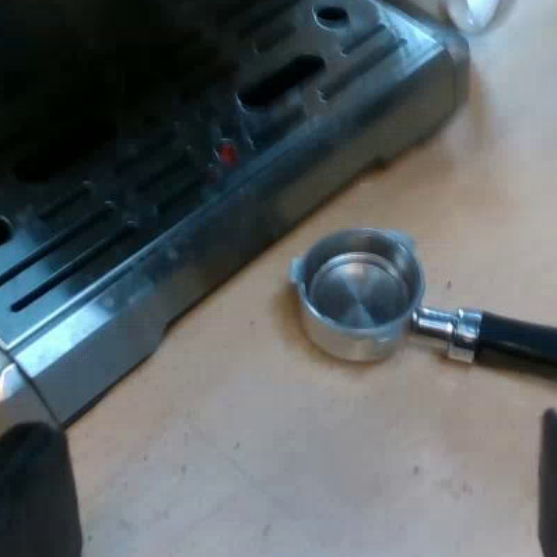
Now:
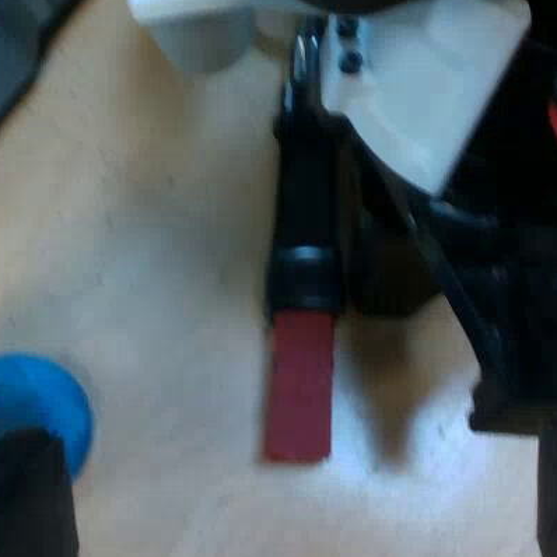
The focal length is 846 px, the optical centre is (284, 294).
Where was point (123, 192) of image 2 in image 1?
[198, 450]
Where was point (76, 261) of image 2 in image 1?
[149, 498]
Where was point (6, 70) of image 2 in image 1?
[133, 345]
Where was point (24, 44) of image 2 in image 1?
[151, 328]
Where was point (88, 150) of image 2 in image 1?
[178, 412]
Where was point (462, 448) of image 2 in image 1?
out of view
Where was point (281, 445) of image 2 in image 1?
out of view
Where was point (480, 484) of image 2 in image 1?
out of view
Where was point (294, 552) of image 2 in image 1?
out of view
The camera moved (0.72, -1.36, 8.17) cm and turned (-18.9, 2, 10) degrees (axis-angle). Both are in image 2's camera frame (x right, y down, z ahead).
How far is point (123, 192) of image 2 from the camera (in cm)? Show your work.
Same point in image 1: (198, 450)
Lens distortion: small
With the camera's turn undone = (198, 450) rotated by (18.9, -2, -10) degrees = (173, 185)
Disparity in x = 173 - 123 = 50 px
Pixels from centre = 173 - 284 = -111 px
Depth = (focal length · move right - pixels from centre · move ahead) / disparity = (846 · 0.72 - (-111) · 8.17) / 50 = (609.12 - (-906.87)) / 50 = 1515.99 / 50 = 30.3 cm
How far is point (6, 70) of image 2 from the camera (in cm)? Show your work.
Same point in image 1: (133, 345)
Lens distortion: small
With the camera's turn undone = (133, 345) rotated by (18.9, -2, -10) degrees = (84, 91)
Disparity in x = 84 - 6 = 78 px
Pixels from centre = 84 - 284 = -200 px
Depth = (focal length · move right - pixels from centre · move ahead) / disparity = (846 · 0.72 - (-200) · 8.17) / 78 = (609.12 - (-1634)) / 78 = 2243.12 / 78 = 28.8 cm
